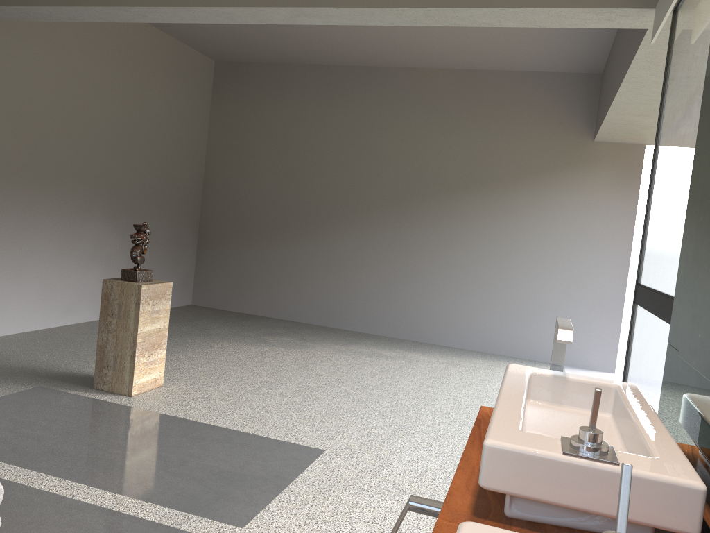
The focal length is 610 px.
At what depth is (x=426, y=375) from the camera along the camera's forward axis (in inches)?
207

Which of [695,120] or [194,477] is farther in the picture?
[695,120]

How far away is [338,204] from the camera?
7.07m

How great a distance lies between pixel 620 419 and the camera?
58.5 inches

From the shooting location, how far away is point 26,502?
2372mm

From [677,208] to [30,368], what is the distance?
4.20 metres

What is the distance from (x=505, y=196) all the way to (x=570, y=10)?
3708 mm

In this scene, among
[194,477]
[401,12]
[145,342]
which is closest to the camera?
[194,477]

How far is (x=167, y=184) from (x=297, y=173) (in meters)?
1.47

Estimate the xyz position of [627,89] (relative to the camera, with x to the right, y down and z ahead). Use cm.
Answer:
(184, -115, 416)

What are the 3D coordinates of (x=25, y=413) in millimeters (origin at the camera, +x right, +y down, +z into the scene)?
(-1774, 826, 3309)

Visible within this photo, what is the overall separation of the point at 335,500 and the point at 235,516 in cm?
46

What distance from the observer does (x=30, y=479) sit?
101 inches

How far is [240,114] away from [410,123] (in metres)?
2.09

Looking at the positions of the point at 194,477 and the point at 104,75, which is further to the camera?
the point at 104,75

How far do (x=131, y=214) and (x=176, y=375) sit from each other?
255 centimetres

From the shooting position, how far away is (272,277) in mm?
7327

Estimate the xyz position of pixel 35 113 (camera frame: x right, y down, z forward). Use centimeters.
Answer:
(-261, -120, 503)

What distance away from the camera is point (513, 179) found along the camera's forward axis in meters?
6.49

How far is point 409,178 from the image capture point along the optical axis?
22.4 feet

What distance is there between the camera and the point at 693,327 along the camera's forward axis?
1324 mm

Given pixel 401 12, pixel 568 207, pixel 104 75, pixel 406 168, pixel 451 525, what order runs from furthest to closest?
pixel 406 168
pixel 568 207
pixel 104 75
pixel 401 12
pixel 451 525

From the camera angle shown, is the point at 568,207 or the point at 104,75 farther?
the point at 568,207
